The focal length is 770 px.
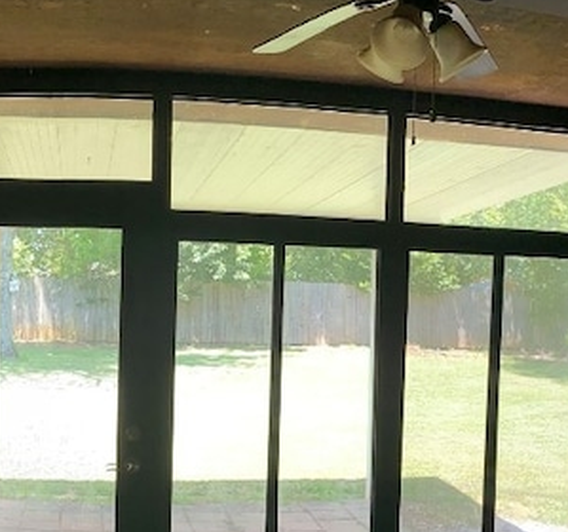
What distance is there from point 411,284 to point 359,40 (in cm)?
112

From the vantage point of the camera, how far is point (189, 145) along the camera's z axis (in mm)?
3272

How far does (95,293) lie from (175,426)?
65 cm

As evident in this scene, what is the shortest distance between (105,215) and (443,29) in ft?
5.62

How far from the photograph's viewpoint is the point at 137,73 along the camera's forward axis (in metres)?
3.21

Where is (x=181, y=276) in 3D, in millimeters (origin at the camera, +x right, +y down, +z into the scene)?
(-433, 48, 3222)

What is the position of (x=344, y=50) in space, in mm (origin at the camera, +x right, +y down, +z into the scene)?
(210, -765, 2934)

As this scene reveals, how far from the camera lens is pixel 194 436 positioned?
10.5 ft

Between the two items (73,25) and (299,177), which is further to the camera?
(299,177)

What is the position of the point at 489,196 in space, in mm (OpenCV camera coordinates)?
(917, -298, 3634)

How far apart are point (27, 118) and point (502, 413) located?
8.09 ft

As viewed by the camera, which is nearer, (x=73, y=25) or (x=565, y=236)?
(x=73, y=25)

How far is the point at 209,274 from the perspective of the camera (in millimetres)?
3258

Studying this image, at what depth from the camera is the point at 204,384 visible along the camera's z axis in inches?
126

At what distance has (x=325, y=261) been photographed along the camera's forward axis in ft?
11.1

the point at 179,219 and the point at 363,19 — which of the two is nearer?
the point at 363,19

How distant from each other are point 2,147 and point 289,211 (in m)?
1.21

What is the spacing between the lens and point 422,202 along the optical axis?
11.5 ft

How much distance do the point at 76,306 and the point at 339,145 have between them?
4.35 feet

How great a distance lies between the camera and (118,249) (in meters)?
3.19

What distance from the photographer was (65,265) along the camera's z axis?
318 centimetres
